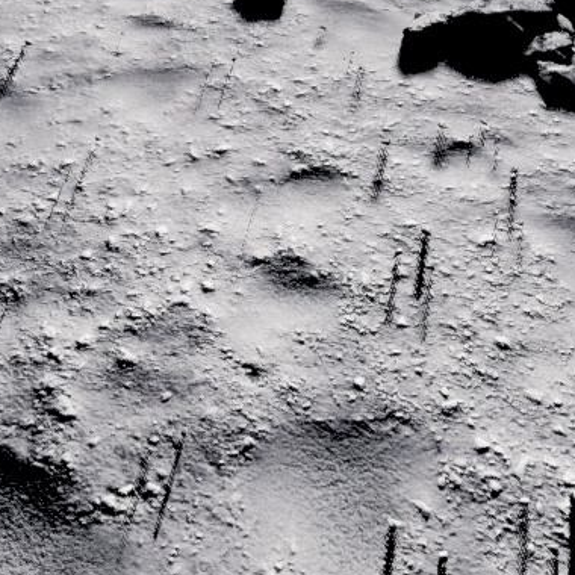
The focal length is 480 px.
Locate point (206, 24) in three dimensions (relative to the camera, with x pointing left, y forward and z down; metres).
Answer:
(0.98, 5.48, -3.19)

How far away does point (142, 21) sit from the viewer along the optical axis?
5537 mm

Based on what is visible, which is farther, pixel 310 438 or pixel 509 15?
pixel 509 15

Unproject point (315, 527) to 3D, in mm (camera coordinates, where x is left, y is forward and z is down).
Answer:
(-146, 2671, 1196)

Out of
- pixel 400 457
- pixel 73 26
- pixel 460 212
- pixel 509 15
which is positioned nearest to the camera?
pixel 400 457

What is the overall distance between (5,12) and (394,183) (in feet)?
17.8

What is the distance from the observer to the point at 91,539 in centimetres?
262

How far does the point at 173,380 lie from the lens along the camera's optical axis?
121 inches

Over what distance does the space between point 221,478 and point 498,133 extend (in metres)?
3.73

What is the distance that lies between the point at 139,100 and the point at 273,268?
2510 mm

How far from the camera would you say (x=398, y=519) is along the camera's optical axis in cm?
270

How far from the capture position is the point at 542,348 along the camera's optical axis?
3.18 meters

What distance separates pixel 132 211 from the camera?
12.6ft

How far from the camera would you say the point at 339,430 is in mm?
2906

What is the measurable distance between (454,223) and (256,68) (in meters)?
2.77

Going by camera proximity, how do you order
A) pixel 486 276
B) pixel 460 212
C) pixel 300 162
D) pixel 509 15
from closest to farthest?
1. pixel 486 276
2. pixel 460 212
3. pixel 300 162
4. pixel 509 15

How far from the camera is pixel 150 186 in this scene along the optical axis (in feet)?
13.1

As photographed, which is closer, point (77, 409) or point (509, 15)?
point (77, 409)

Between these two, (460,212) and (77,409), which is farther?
(460,212)

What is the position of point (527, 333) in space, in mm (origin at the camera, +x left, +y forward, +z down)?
(-1575, 3233, 281)

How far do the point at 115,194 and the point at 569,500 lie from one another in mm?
3682

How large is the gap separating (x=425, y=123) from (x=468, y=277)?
1782 millimetres

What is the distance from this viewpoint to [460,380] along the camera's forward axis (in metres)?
3.07
